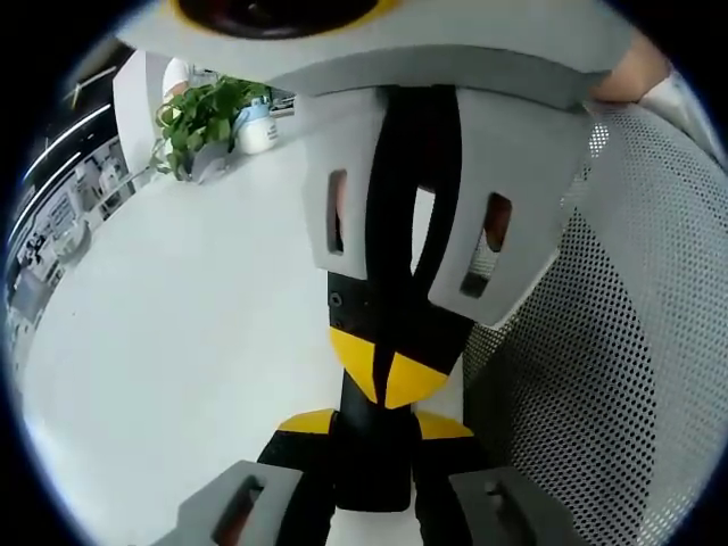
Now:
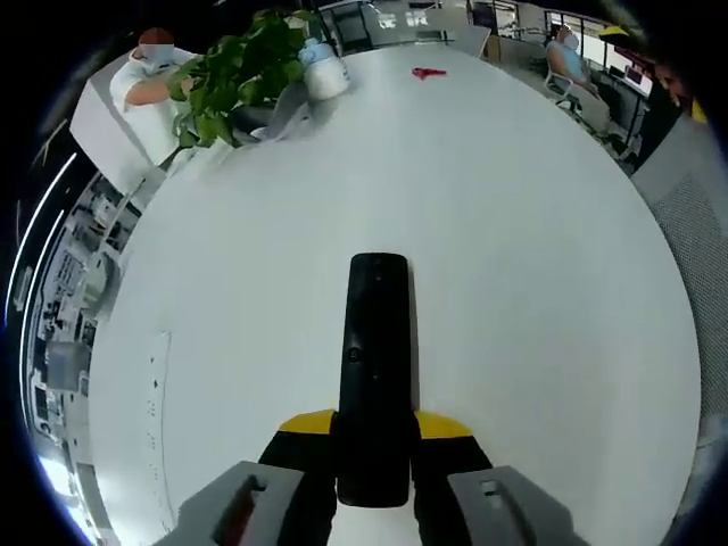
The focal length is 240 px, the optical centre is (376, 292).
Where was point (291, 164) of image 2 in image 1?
[185, 205]
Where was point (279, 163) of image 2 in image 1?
[183, 202]
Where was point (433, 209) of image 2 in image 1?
[197, 247]
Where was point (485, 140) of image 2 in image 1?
[283, 198]
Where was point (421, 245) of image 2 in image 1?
[176, 266]
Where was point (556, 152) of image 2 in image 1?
hidden
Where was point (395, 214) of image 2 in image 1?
[183, 247]
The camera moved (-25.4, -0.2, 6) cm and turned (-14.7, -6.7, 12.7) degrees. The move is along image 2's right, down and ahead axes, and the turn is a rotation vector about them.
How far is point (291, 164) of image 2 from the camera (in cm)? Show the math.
Same point in image 1: (185, 205)
Lens distortion: too large to triangulate
Depth by eye ≈ 26.9 cm
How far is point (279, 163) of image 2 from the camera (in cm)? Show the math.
Same point in image 1: (183, 202)
Lens distortion: too large to triangulate
Depth by eye ≈ 28.1 cm
